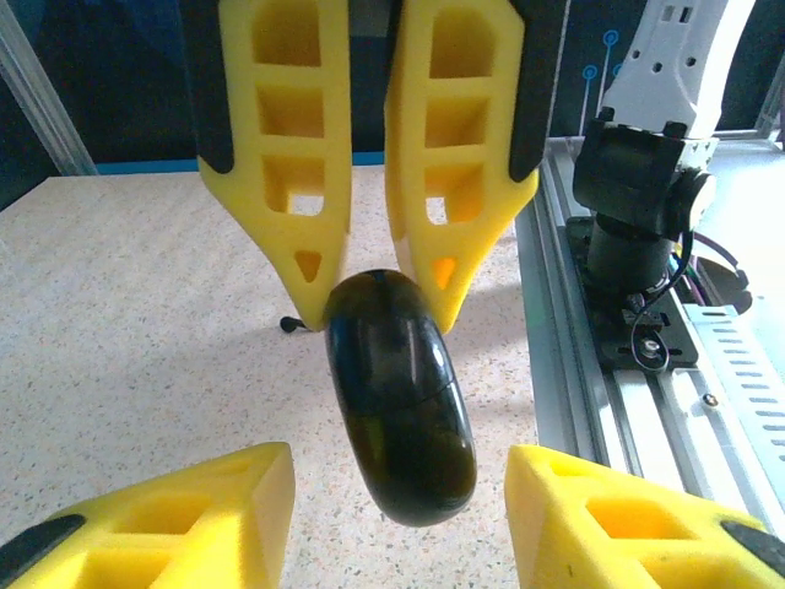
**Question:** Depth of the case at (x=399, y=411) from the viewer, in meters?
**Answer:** Looks like 0.073 m.

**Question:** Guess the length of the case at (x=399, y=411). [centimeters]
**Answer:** It's about 4.5 cm long.

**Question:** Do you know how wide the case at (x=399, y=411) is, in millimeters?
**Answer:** Maybe 20 mm.

